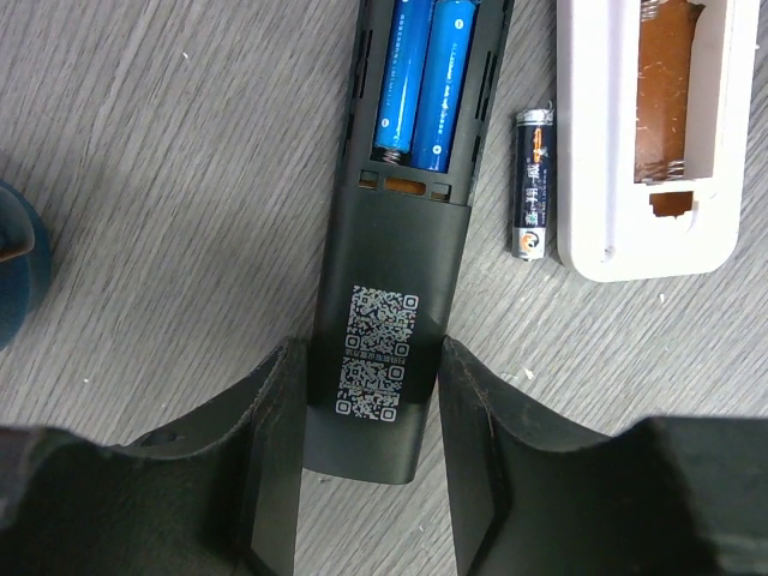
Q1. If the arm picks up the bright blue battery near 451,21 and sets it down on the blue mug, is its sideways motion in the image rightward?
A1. no

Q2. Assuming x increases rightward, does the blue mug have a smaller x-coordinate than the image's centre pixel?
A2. yes

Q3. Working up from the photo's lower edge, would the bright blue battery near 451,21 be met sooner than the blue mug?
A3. no

